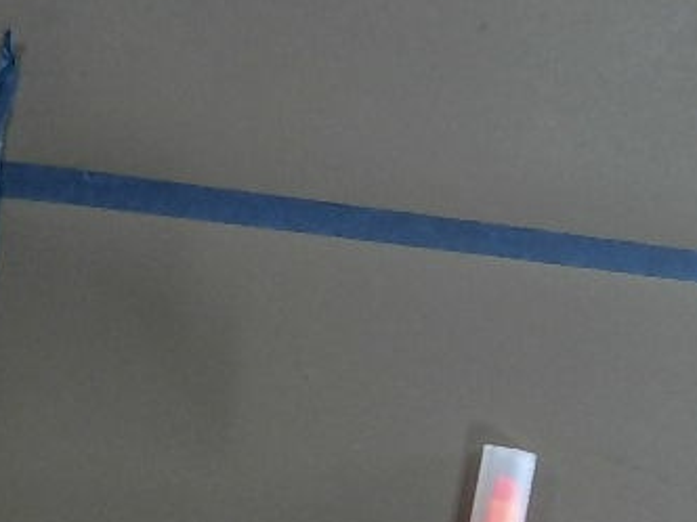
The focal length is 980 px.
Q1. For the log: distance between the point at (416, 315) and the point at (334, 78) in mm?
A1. 73 millimetres

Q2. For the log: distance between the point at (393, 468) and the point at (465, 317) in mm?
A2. 49 millimetres

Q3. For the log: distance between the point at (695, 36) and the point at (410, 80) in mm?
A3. 96 millimetres

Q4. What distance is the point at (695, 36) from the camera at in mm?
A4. 311 millimetres

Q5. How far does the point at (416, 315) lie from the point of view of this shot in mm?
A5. 284 millimetres

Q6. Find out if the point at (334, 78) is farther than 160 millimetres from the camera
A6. yep

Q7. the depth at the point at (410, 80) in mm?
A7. 294 millimetres

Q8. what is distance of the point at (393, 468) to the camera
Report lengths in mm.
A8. 276 millimetres

